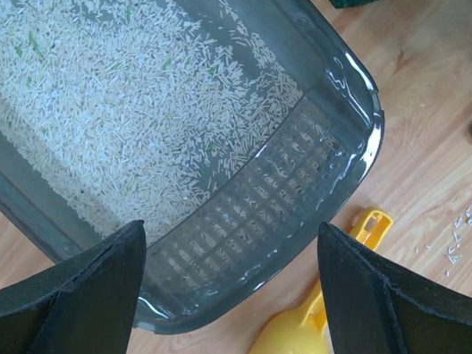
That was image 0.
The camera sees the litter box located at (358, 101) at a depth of 271 mm.
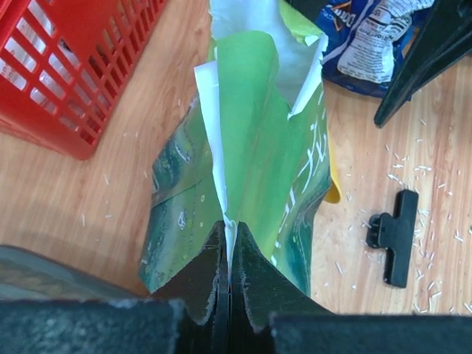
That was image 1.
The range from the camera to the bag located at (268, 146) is 161 mm.
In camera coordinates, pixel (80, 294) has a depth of 313 mm.
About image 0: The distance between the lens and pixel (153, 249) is 273 mm.
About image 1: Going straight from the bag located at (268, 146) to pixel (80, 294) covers 234 mm.
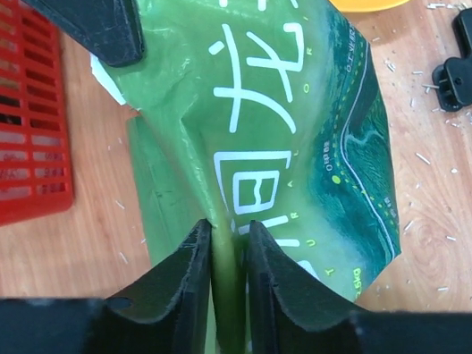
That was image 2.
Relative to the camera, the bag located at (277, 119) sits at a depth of 151 mm.
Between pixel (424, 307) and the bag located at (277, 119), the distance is 225 mm.
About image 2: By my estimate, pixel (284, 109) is 152 mm from the camera.
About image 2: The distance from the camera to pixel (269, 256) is 107 mm.
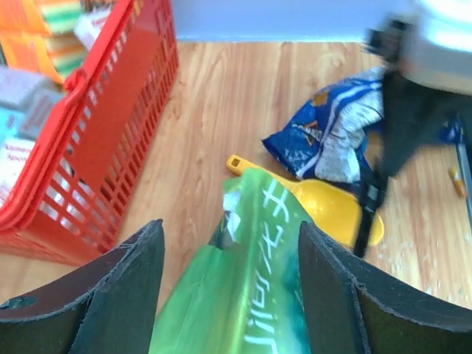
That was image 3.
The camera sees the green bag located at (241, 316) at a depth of 281 mm.
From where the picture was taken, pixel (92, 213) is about 444 mm away.
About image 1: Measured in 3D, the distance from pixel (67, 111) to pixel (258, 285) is 307 mm.
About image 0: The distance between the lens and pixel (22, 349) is 62 mm.
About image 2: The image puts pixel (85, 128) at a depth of 381 mm.
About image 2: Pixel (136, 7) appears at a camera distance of 128 mm.
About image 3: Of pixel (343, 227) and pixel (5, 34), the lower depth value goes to pixel (343, 227).
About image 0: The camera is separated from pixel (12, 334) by 59 mm.
